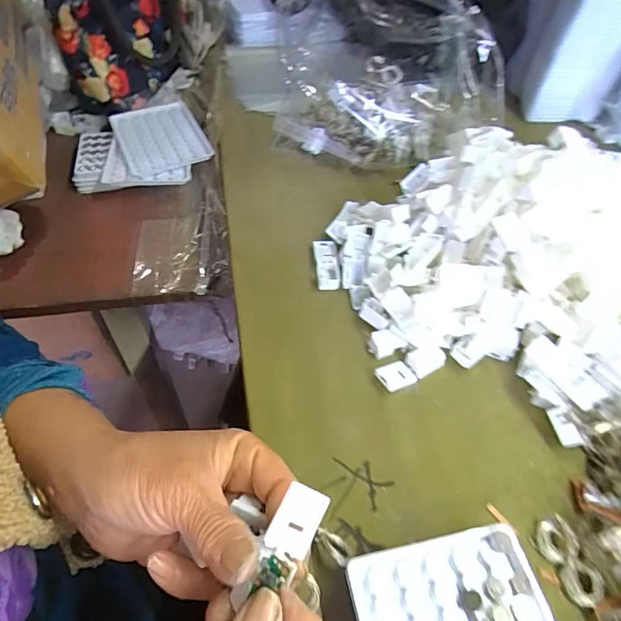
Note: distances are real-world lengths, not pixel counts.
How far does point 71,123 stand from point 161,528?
0.569m

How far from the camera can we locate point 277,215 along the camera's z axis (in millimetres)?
439

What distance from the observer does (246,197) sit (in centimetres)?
45.4

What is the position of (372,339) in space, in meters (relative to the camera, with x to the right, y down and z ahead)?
(0.048, 0.022, 0.342)

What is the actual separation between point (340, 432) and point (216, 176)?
0.350 m

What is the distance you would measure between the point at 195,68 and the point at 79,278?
39.5 centimetres

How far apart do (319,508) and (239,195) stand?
0.344 metres

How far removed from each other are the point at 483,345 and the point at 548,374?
0.048 meters

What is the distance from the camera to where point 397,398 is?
1.045ft

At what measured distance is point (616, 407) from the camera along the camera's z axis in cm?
31.1

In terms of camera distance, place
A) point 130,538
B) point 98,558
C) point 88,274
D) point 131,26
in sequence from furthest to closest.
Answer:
point 131,26, point 88,274, point 98,558, point 130,538

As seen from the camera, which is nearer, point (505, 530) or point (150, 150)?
point (505, 530)

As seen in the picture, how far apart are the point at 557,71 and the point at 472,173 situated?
0.974 feet

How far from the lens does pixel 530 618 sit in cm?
21.6

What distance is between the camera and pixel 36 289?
0.429m

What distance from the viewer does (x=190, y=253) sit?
0.464m

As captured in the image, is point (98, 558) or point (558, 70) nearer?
point (98, 558)

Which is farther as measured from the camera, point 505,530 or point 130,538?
point 505,530

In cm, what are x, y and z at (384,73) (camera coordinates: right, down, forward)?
(8.9, -28.6, 53.5)

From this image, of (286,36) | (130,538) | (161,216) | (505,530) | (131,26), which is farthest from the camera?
(286,36)

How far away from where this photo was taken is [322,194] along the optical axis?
458 mm

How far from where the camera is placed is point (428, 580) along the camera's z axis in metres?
0.233

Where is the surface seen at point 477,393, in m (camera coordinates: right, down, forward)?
(0.124, 0.061, 0.328)
